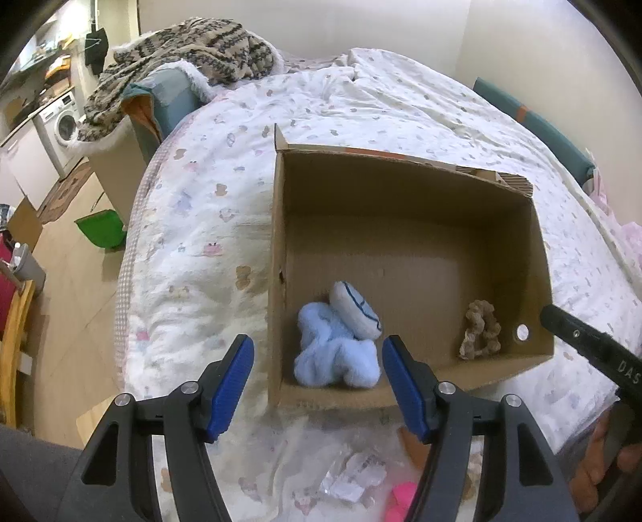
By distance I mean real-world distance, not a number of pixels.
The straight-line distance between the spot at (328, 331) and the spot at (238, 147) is 370 mm.
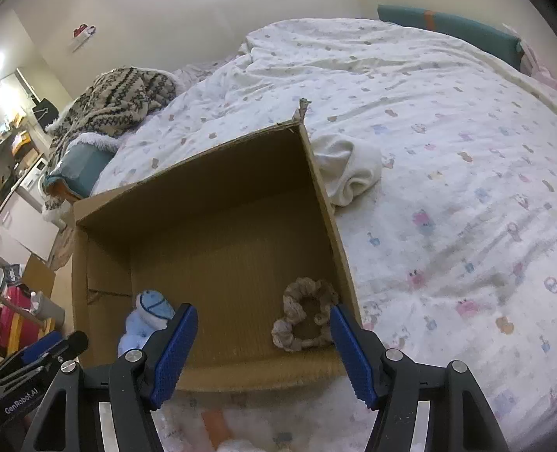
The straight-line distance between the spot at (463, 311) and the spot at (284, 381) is 183 mm.
